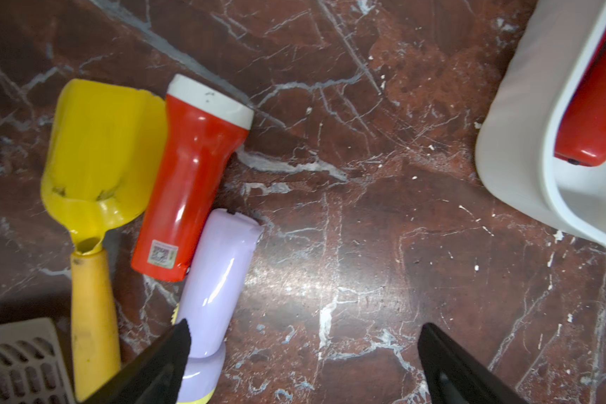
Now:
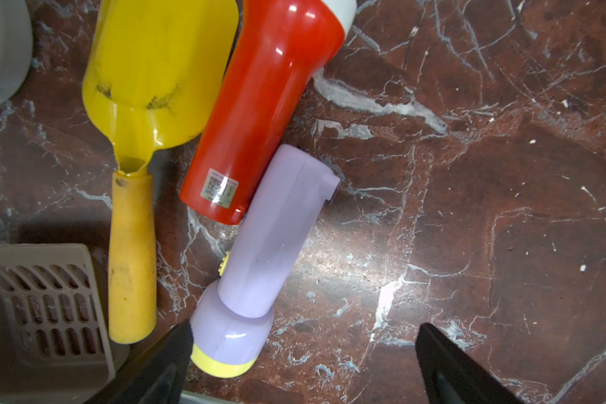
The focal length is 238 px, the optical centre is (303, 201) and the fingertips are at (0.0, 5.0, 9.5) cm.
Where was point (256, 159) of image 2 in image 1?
[191, 227]
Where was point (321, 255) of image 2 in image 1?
[264, 292]
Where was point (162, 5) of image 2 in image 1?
[105, 117]
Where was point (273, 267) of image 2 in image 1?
[216, 311]
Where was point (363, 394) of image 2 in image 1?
out of view
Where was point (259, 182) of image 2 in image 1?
[197, 243]
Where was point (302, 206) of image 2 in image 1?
[231, 258]
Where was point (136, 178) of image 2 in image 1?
[91, 255]
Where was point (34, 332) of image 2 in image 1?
out of view
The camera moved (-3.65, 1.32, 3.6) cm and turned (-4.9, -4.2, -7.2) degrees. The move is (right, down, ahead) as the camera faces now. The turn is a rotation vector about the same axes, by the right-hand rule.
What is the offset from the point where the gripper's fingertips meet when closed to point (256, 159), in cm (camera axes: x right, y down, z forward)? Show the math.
In image 1: (191, 227)
Lens distortion: small
Without the rotation = (191, 227) rotated by (4.9, 4.2, 7.2) degrees = (211, 193)
Shift in x = 211 - 256 = -45 px
Pixels from centre = 211 - 303 = -92 px
Depth = (focal length × move right - pixels from centre × move ahead) / shift = (238 × (-3.65) - (-92) × 3.6) / (-45) = (-868.7 - (-331.2)) / (-45) = -537.5 / (-45) = 11.9 cm
Right of the camera = (x - centre x) × depth / focal length = (256 - 303) × 11.9 / 238 = -2.4 cm
Down from the camera = (y - centre y) × depth / focal length = (159 - 201) × 11.9 / 238 = -2.1 cm
Offset = (right, down, depth) - fingertips = (-2.4, -2.1, 11.9) - (0.0, 5.0, 9.5) = (-2.4, -7.1, 2.4) cm
Between the fingers? no
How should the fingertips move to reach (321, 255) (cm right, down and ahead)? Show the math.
In image 1: (264, 292)
Lens distortion: small
Without the rotation = (264, 292) rotated by (4.9, 4.2, 7.2) degrees = (273, 264)
Shift in x = 273 - 321 = -48 px
Pixels from centre = 273 - 303 = -30 px
Depth = (focal length × move right - pixels from centre × move ahead) / shift = (238 × (-3.65) - (-30) × 3.6) / (-48) = (-868.7 - (-108)) / (-48) = -760.7 / (-48) = 15.8 cm
Right of the camera ≈ 1.2 cm
Down from the camera ≈ 3.4 cm
Offset = (right, down, depth) - fingertips = (1.2, 3.4, 15.8) - (0.0, 5.0, 9.5) = (1.2, -1.6, 6.3) cm
Between the fingers? no
